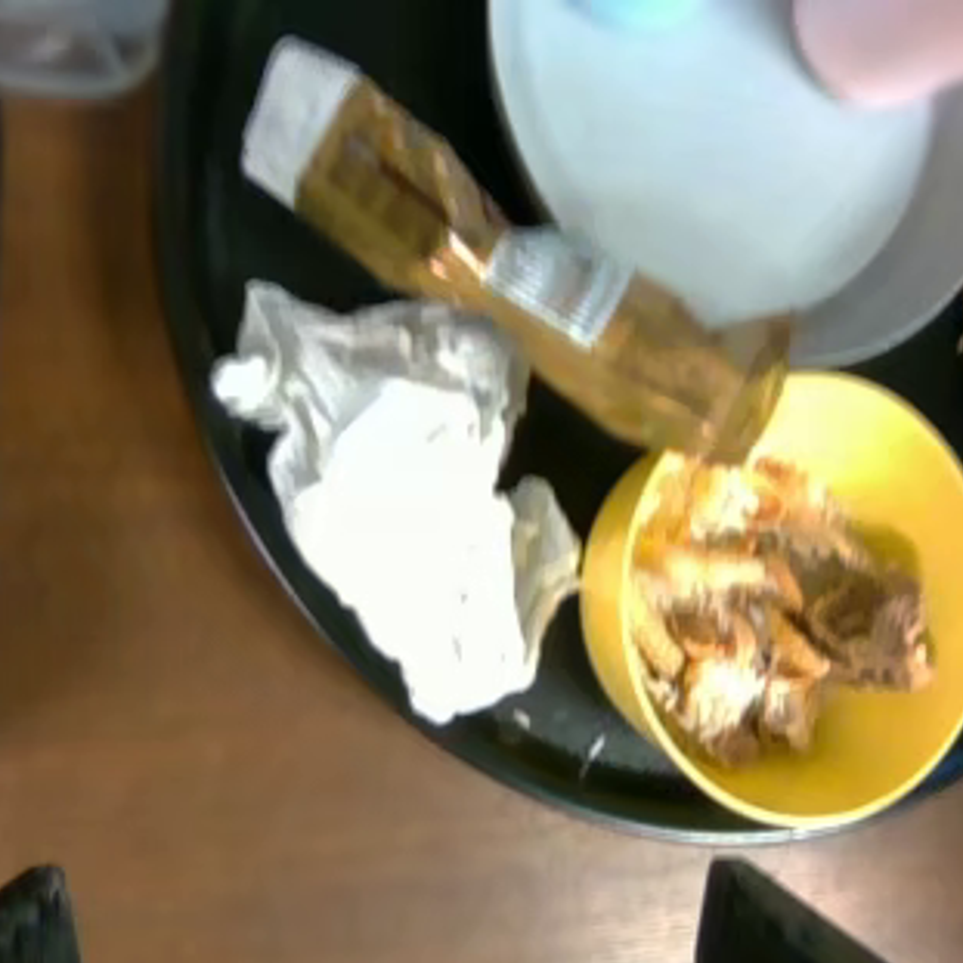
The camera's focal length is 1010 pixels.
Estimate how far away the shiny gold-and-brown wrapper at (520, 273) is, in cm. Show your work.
Physical size ≈ 14.3 cm
Opposite edges: (266, 125), (767, 416)
Size in pixels = √((767 - 266)² + (416 - 125)²) = 579 px
Depth = focal length × physical size / size in pixels = 1010 × 14.3 / 579 = 24.9 cm
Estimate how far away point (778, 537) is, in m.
0.298
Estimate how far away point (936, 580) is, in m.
0.292
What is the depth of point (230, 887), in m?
0.274
